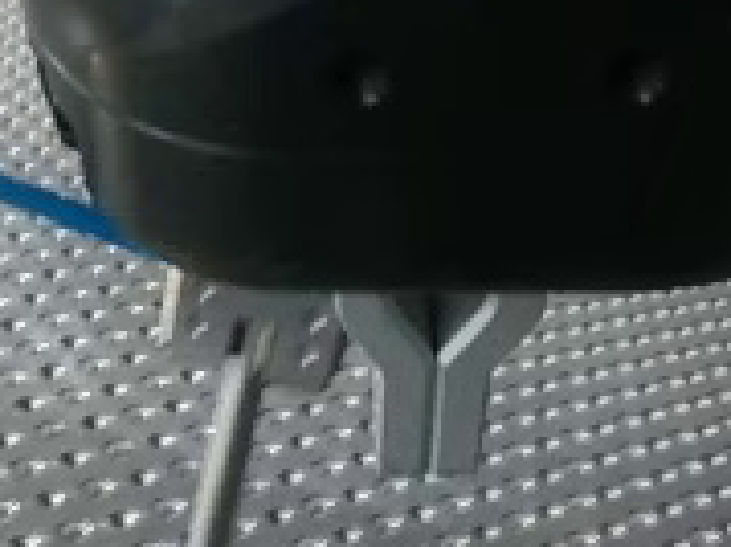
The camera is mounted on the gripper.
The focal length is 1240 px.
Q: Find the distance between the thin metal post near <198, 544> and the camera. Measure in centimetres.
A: 23.6 centimetres.
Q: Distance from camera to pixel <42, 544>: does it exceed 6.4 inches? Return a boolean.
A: True
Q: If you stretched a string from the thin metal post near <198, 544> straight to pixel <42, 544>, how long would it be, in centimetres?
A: 9.4 centimetres.
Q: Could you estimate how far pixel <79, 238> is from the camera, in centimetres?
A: 46.6 centimetres.
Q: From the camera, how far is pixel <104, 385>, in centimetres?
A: 38.3 centimetres.
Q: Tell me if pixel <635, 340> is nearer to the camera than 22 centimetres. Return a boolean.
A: False
